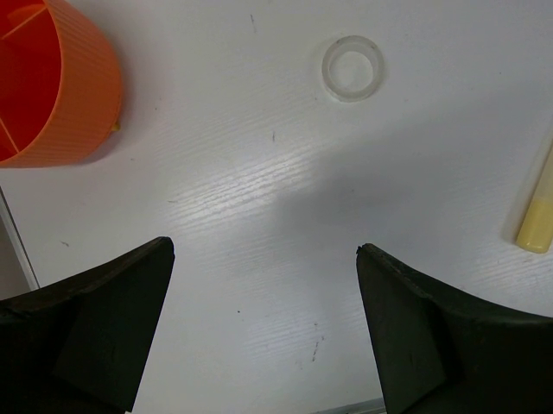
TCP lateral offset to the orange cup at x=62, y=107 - left by 6 inches
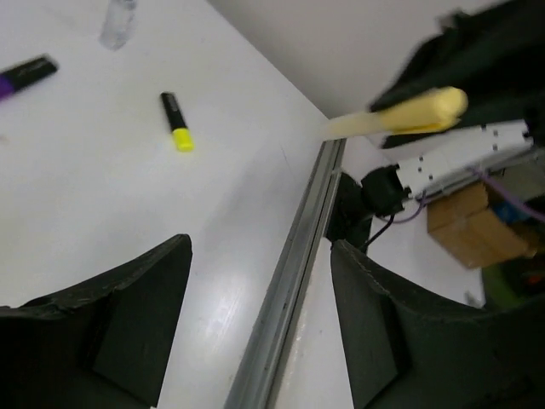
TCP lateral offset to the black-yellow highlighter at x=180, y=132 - left by 5 inches
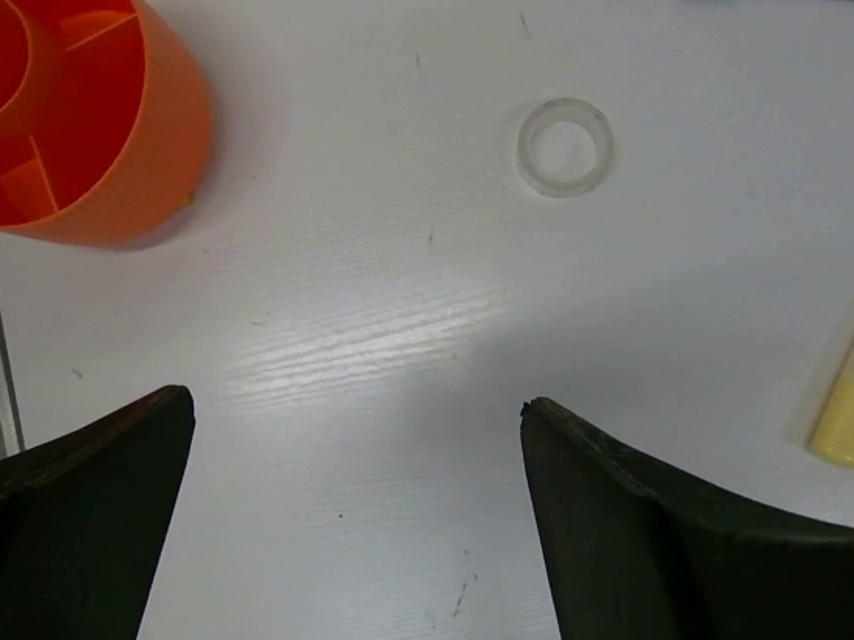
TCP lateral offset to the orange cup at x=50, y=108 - left by 6 inches
